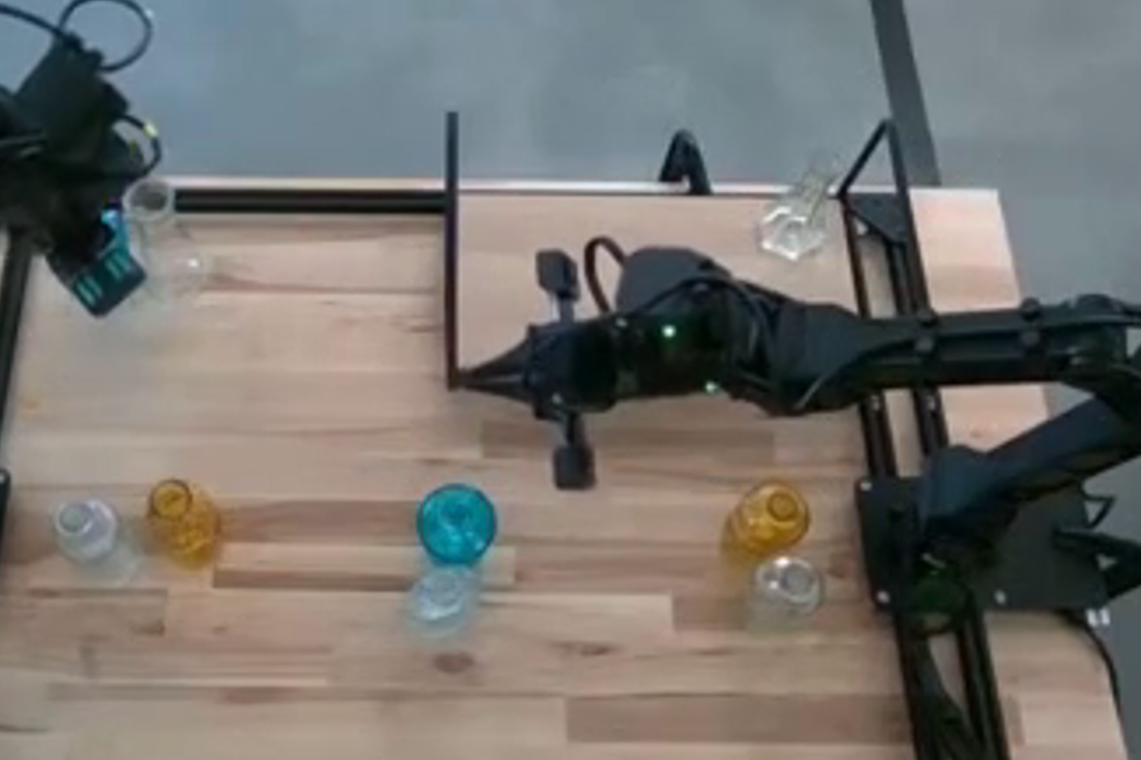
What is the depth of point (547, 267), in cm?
84.2
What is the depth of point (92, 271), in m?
0.898
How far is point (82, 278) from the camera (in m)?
0.898
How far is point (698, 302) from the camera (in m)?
0.730
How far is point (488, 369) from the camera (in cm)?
87.4
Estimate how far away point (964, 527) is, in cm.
89.7
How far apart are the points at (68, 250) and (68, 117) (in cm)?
14.5
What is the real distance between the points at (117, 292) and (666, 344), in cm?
43.6
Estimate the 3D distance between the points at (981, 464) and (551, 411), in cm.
35.0
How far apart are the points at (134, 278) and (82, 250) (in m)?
0.050
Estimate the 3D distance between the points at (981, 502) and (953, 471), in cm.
3.3
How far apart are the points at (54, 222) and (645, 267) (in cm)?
45.6
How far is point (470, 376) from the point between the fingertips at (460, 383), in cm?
1.5
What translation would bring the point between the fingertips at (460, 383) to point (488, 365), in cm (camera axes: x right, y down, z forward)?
2.1, -1.4, -1.8
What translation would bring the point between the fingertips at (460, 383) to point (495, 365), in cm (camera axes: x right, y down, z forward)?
2.6, -1.4, -2.2
